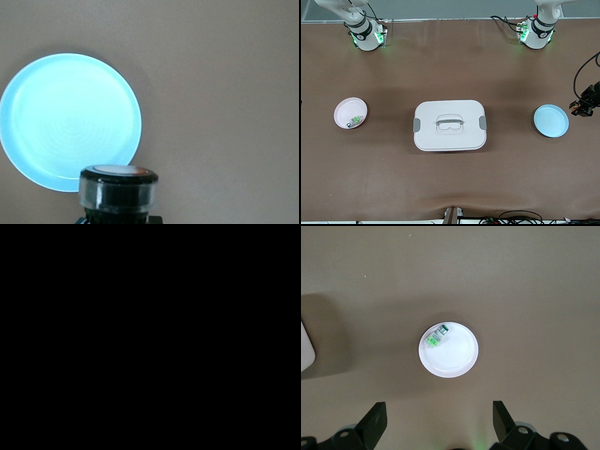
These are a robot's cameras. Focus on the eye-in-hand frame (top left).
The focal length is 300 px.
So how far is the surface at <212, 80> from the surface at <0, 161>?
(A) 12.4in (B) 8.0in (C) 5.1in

A

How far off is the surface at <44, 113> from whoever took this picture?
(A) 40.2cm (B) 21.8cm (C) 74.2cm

A

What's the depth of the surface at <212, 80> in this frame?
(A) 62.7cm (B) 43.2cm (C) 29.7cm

B

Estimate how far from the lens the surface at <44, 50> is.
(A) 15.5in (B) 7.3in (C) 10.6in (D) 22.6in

A

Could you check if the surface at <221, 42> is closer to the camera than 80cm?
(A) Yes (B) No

A

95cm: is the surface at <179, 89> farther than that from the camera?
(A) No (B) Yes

A

